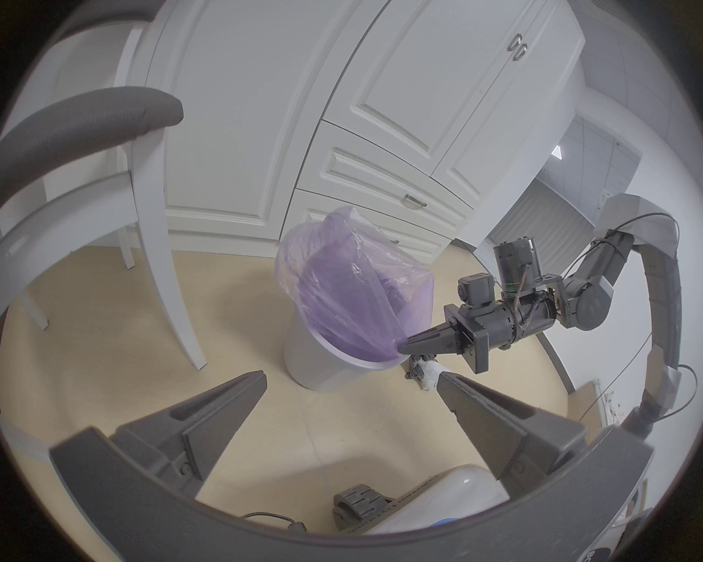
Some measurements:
The camera's distance to the spot at pixel (294, 122) is greater than its distance to the spot at pixel (469, 387) by 26.3 cm.
The camera's distance to the spot at pixel (268, 251) is greater than its distance to the spot at pixel (215, 374) by 27.2 cm.
In this photo, of the spot at pixel (403, 366) and the spot at pixel (380, 436), the more distant one is the spot at pixel (403, 366).
Seen from the camera, the spot at pixel (465, 184) lies at a depth of 62.9 cm.
